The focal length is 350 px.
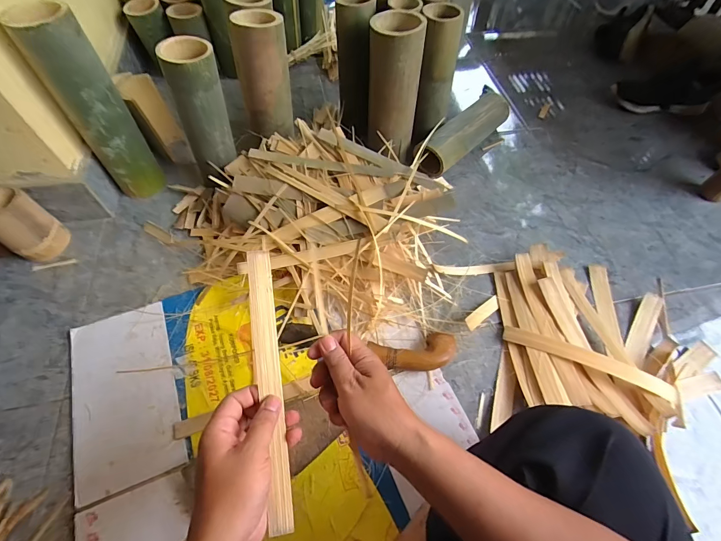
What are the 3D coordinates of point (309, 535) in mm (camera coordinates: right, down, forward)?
(-66, 348, 466)

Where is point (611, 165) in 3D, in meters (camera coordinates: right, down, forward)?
(0.620, -0.258, 0.877)

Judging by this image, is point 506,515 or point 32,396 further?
point 32,396

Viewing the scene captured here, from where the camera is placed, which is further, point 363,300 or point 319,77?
point 319,77

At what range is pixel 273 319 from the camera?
373mm

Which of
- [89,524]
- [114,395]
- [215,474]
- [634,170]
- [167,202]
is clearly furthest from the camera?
[634,170]

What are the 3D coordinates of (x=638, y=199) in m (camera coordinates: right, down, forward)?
(0.630, -0.162, 0.805)

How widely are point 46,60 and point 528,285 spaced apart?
854mm

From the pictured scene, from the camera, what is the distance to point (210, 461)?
11.57 inches

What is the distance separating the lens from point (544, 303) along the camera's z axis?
62.8 cm

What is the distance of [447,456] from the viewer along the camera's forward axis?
1.038ft

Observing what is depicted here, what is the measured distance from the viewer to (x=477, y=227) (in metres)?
0.750

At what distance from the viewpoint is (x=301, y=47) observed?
1.026 m

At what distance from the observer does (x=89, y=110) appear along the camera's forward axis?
0.598 m

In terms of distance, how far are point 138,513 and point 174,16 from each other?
105.7cm

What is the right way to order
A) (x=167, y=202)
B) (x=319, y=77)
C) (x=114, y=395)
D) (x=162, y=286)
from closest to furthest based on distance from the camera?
(x=114, y=395)
(x=162, y=286)
(x=167, y=202)
(x=319, y=77)

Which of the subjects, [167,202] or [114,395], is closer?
[114,395]

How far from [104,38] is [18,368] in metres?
0.766

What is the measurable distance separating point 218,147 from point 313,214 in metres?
0.240

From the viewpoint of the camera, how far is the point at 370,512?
48.0cm

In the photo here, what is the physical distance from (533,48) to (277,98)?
83.4 centimetres

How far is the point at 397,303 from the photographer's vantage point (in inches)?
24.62

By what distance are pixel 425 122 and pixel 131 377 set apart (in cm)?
75.6
